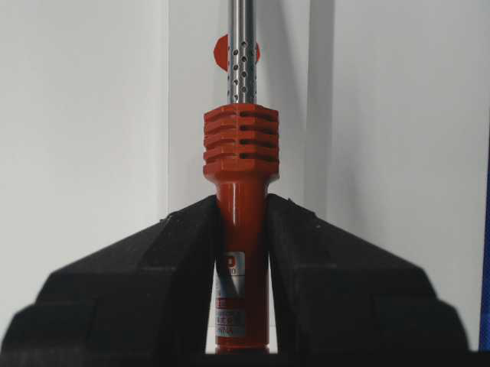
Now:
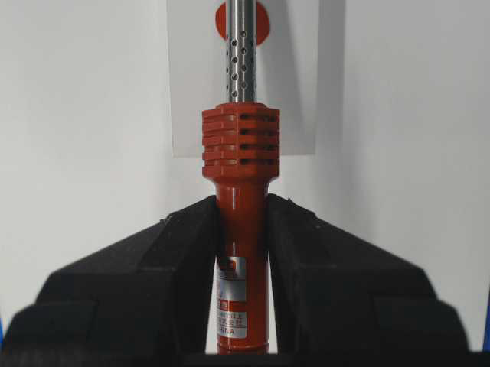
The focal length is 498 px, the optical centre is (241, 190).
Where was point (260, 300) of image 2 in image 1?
moved
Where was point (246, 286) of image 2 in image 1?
moved
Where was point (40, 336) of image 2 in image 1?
on the gripper
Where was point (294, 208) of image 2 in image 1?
on the gripper
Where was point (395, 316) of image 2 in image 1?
on the gripper
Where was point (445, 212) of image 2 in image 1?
out of view
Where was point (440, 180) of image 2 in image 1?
hidden
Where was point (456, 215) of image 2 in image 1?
out of view
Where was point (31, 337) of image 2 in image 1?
on the gripper
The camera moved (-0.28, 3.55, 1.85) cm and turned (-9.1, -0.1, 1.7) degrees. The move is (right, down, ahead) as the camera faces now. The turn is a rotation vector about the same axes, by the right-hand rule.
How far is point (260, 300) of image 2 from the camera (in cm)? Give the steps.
Match in image 1: it moved, so can't triangulate
Depth by eye ≈ 15.2 cm
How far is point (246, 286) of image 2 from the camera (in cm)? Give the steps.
Match in image 1: it moved, so can't triangulate
Depth by eye ≈ 15.0 cm
